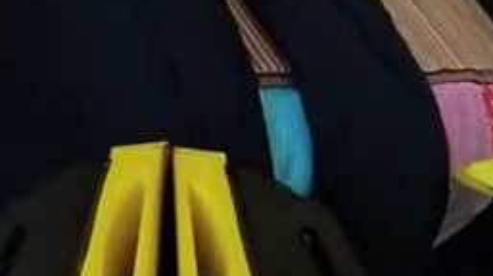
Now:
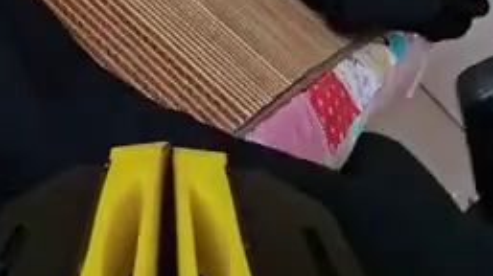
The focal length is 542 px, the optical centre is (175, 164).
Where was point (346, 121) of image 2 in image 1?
out of view
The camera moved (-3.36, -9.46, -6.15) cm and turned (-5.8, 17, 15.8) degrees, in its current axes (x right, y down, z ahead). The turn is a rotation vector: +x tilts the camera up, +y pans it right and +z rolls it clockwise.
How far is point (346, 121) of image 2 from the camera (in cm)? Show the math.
Same point in image 1: out of view, so can't triangulate
Estimated depth ≈ 57.7 cm
